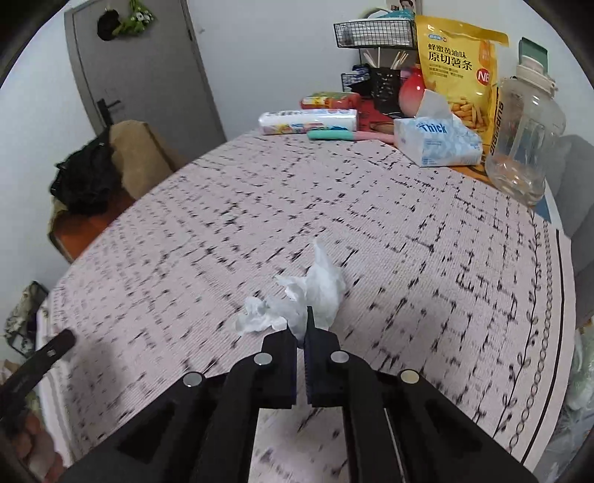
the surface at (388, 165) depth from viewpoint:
0.293 meters
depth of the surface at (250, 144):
0.423 meters
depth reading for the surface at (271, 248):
0.225 meters
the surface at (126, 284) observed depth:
0.226 meters
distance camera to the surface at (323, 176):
0.295 meters
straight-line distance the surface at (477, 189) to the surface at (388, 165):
0.141 meters
